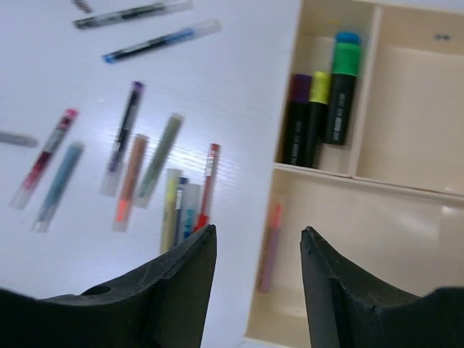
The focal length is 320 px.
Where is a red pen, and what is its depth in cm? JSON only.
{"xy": [20, 199], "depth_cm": 39.4}
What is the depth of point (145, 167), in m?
0.382
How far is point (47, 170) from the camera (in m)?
0.391
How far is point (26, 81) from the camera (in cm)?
39.4
